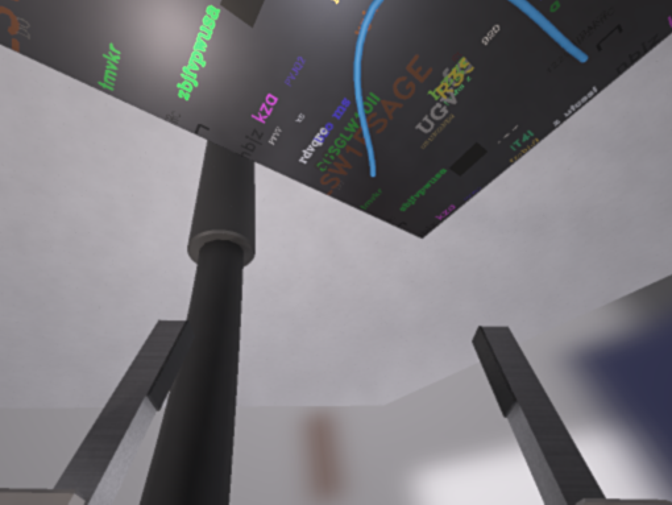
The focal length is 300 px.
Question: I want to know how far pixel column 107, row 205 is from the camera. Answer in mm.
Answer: 1428 mm

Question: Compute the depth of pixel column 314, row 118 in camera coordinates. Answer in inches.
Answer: 12.5 in

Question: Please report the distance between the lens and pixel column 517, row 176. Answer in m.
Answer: 1.740 m

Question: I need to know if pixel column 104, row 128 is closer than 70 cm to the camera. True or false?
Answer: False

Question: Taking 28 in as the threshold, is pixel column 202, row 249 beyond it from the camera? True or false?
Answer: False

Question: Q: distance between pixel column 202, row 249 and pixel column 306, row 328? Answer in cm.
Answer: 248.4 cm

